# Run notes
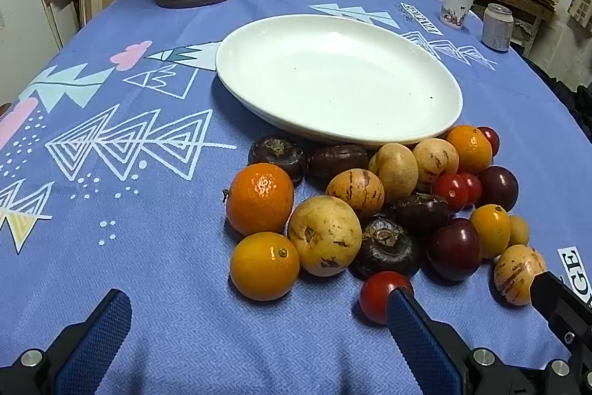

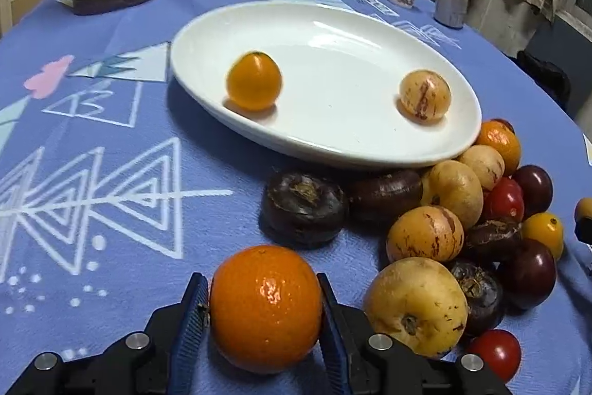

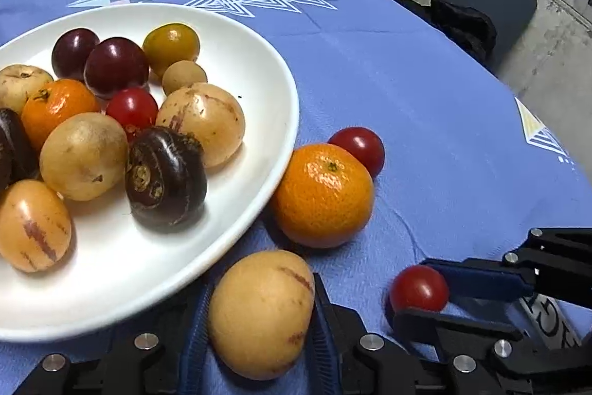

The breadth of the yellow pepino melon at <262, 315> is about thirty-two millimetres.
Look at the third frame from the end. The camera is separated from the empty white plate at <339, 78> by three hundred sixteen millimetres.
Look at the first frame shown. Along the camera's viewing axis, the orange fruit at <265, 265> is one hundred fifty-eight millimetres out.
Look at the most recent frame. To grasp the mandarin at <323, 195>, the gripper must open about forty-one millimetres.
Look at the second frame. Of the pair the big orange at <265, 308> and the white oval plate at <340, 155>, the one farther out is the white oval plate.
